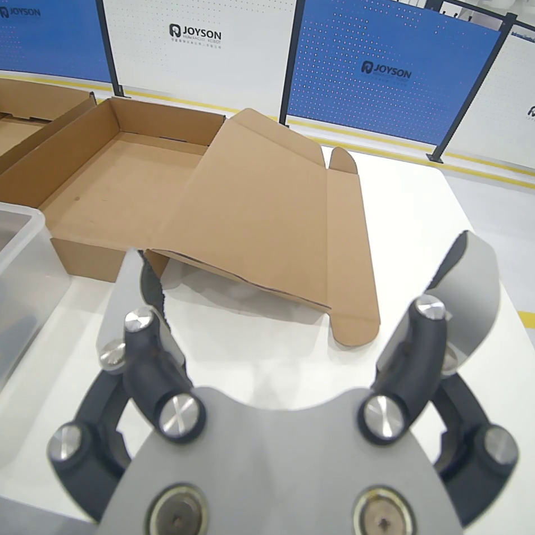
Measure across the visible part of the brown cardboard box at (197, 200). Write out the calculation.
Real size ≈ 48.1 cm
Endpoints: (26, 155), (369, 246)
Apparent size = sqrt((369 - 26)^2 + (246 - 155)^2) = 355 px
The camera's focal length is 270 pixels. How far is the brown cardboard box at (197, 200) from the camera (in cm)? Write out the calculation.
Depth = focal length * real size / apparent size = 270 * 48.1 / 355 = 36.6 cm
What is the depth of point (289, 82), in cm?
218.6
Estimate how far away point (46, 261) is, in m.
0.240
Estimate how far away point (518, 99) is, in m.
2.073
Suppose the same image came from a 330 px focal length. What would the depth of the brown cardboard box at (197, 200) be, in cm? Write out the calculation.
Depth = focal length * real size / apparent size = 330 * 48.1 / 355 = 44.7 cm
